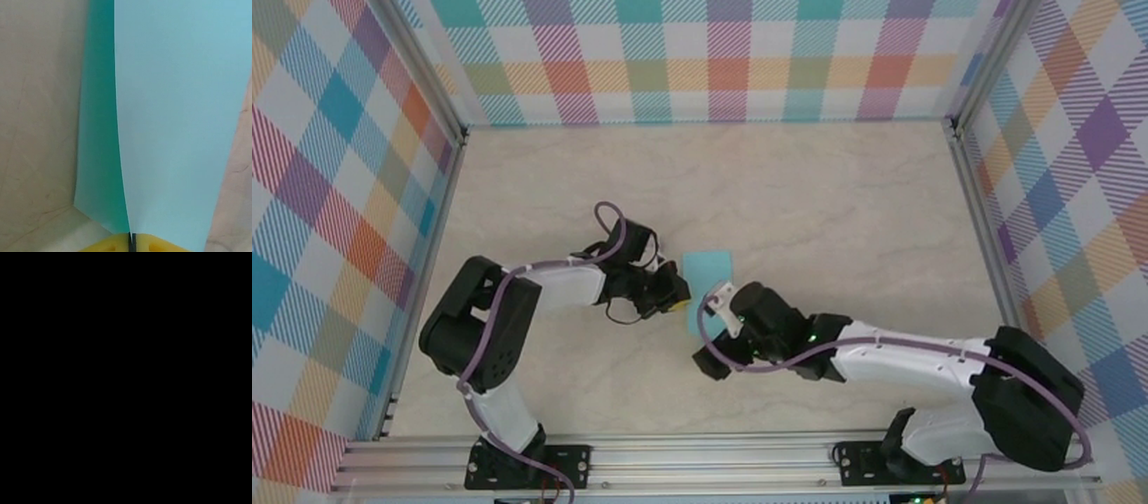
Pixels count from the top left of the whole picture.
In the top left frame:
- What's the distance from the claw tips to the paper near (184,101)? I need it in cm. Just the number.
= 6
